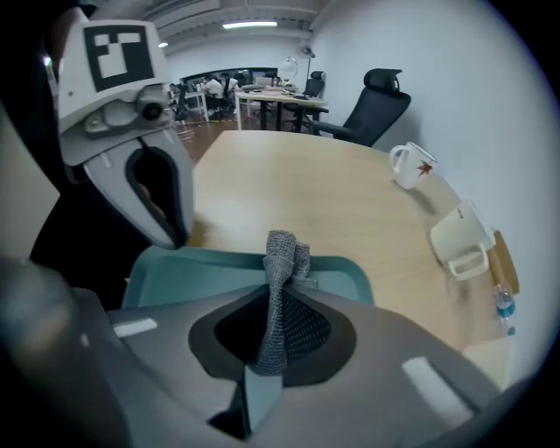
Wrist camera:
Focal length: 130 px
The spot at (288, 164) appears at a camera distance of 23.1 cm.
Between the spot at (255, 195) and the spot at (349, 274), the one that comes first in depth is the spot at (349, 274).
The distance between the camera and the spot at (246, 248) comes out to 13.7 cm.
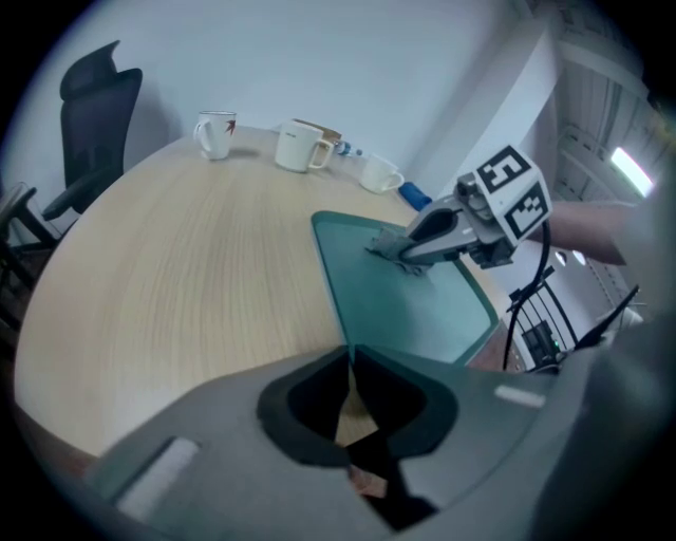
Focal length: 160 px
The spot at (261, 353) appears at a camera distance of 9.4 cm.
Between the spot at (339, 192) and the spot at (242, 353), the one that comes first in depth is the spot at (242, 353).
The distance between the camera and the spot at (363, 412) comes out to 9.3 cm.
